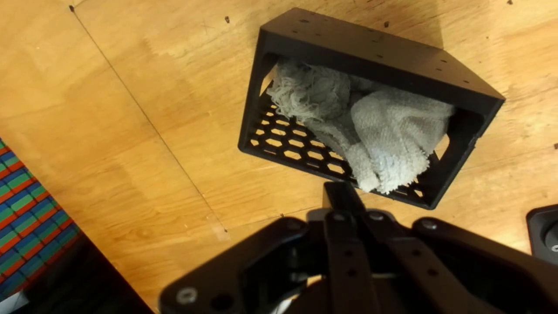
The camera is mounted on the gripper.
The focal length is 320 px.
Question: Depth reading at pixel (x=151, y=65), in metres? A rough figure will do.
Answer: 0.34

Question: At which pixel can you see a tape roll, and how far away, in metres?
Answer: no tape roll in this image

